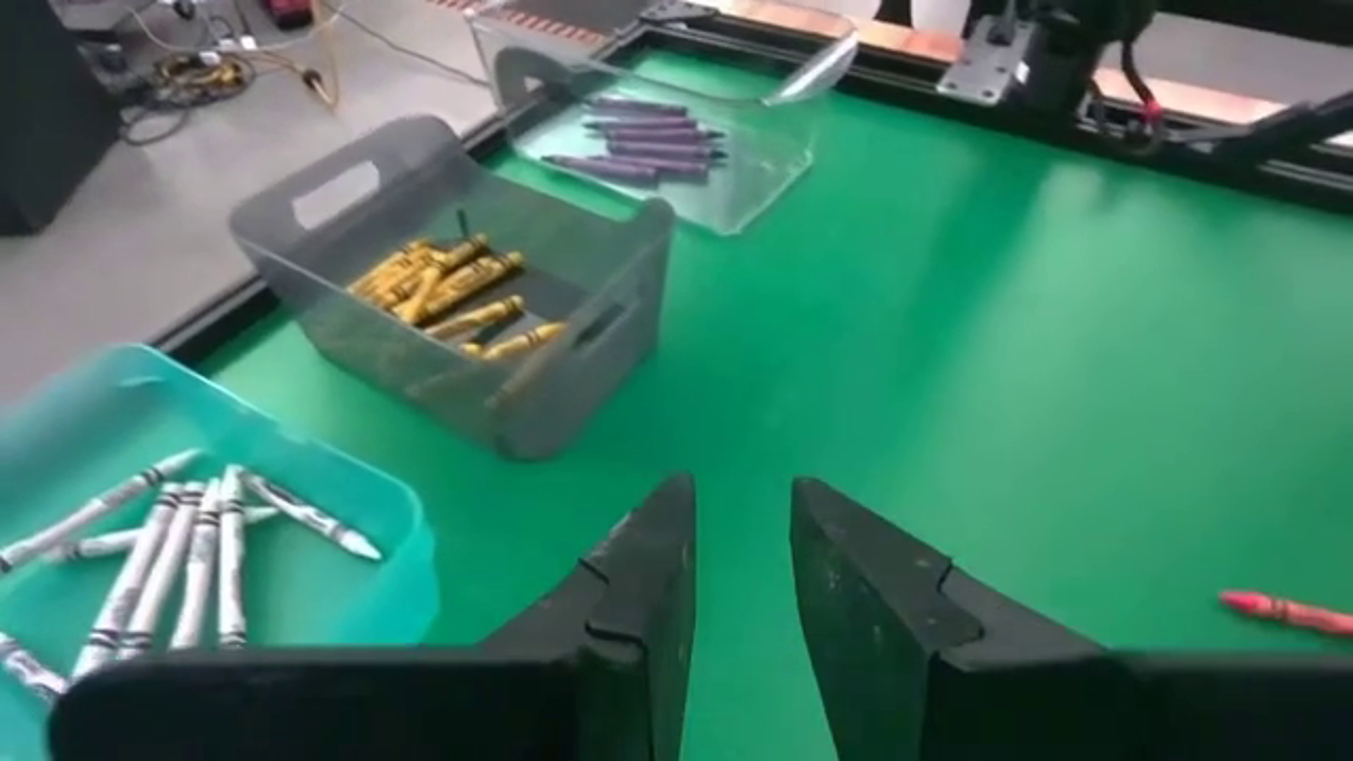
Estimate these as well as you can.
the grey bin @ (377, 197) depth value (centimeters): 41
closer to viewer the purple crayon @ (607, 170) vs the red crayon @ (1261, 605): red crayon
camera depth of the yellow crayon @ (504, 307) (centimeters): 40
